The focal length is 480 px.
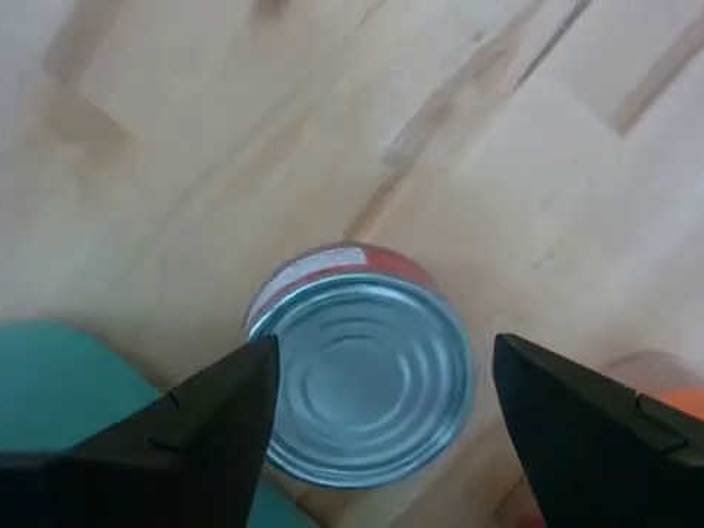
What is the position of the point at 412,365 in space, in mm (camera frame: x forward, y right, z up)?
(161, 21, -35)

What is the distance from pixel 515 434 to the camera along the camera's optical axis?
3.79 inches

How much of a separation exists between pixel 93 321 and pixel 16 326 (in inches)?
1.01

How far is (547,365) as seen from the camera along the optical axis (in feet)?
0.285

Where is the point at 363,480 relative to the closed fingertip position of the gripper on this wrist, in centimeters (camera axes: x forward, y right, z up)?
(6.3, -0.5, -5.9)

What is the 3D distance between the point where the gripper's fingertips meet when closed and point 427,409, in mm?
65

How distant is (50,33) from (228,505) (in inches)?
6.28

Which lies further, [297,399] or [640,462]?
[297,399]

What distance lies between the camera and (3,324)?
0.573 ft

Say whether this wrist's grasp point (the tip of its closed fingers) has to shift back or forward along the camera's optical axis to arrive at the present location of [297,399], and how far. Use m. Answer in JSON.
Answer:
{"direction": "forward", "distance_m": 0.059}

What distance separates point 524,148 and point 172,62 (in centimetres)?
12.7

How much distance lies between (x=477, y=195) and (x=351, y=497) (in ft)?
0.468

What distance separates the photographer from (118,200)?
6.64 inches

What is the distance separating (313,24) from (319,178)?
2.01 inches

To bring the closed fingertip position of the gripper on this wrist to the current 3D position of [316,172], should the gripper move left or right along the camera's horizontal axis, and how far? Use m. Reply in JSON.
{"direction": "left", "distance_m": 0.022}

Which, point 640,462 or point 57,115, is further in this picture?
point 57,115

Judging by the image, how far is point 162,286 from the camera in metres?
0.179

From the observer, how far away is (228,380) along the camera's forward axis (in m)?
0.079

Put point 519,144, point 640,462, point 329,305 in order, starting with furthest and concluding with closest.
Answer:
point 519,144, point 329,305, point 640,462

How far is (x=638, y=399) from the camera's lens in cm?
7.3

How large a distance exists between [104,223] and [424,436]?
13.8cm

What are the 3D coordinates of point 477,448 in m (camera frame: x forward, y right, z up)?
(0.210, 0.055, -0.082)

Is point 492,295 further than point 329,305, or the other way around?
point 492,295

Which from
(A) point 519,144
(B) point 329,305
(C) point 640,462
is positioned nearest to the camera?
(C) point 640,462

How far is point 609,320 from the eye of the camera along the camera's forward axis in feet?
0.648

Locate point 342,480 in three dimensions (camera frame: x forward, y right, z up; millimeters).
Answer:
(173, -4, -80)

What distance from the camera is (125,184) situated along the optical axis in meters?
0.168
